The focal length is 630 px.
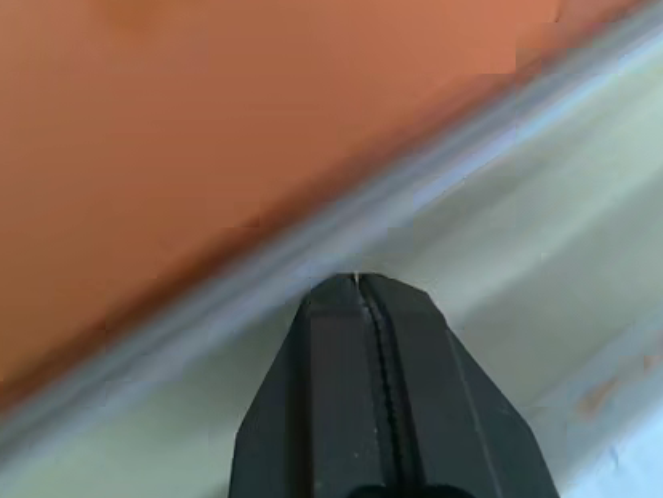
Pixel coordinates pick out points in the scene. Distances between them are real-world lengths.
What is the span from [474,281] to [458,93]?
0.030 m

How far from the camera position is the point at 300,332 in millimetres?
74

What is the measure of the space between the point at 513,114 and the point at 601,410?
49 mm

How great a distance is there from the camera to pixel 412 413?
0.064 m

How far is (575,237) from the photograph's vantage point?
109 mm

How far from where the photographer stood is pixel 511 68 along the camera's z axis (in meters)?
0.096

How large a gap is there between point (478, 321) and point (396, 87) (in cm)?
4.1

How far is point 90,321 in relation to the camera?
0.079m

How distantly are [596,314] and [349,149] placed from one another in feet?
0.174

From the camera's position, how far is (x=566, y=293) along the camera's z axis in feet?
0.353

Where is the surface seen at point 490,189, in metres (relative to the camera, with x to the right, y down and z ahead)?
(0.026, -0.010, 0.103)

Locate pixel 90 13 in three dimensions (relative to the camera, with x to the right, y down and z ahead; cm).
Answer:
(-3.0, -3.0, 7.8)

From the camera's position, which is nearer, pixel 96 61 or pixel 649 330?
pixel 96 61

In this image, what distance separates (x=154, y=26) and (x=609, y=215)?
80 mm

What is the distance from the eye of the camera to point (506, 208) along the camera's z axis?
0.105 metres

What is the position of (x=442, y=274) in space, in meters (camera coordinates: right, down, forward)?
(0.018, 0.004, 0.102)

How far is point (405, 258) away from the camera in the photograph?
0.099 meters

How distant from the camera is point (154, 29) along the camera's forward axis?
0.079 meters

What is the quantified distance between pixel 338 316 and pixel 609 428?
0.172 ft

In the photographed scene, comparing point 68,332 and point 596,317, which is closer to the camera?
point 68,332
